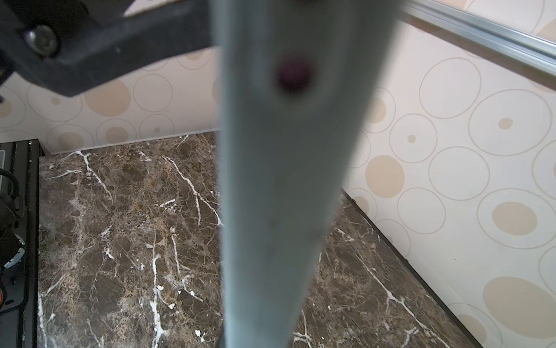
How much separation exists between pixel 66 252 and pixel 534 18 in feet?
2.781

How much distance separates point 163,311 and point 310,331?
0.265 m

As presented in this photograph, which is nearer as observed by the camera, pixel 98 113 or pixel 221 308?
pixel 221 308

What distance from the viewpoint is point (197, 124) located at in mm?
804

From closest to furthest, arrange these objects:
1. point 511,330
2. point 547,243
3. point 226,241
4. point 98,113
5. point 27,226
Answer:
point 226,241, point 27,226, point 547,243, point 511,330, point 98,113

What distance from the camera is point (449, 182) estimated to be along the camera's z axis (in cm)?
56.4

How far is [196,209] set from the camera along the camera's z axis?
0.561 meters

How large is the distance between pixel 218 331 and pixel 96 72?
0.440 m

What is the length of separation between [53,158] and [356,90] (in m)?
0.750

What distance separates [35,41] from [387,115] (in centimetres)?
67.9

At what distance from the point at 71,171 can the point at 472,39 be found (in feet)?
2.721

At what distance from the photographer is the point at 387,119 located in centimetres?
65.2

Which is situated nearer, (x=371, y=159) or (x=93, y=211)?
(x=93, y=211)

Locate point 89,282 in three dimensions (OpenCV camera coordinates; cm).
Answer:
(-32.9, 17.7, 39.3)

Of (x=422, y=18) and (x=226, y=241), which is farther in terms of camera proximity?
(x=422, y=18)

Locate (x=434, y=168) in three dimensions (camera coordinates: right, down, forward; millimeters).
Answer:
(335, -8, 583)

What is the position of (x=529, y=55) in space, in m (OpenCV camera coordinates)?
(0.363, -0.160, 0.417)

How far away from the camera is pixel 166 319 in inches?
15.36

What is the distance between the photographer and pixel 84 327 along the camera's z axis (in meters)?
0.348

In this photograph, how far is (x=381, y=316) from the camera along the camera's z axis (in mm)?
510

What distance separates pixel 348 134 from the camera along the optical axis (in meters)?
0.038

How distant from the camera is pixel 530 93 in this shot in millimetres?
448

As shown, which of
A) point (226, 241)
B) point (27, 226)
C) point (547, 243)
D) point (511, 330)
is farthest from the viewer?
point (511, 330)
